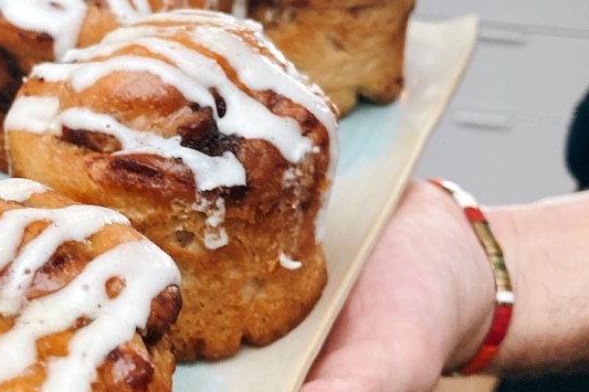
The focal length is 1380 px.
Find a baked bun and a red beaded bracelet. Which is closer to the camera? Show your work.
Baked bun: pixel (195, 162), depth ≈ 37.9 cm
Red beaded bracelet: pixel (498, 274), depth ≈ 45.6 cm
Comparison: 37.9 < 45.6
Closer to the camera: baked bun
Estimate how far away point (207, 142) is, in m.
0.381
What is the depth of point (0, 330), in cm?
31.0
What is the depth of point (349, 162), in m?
0.483
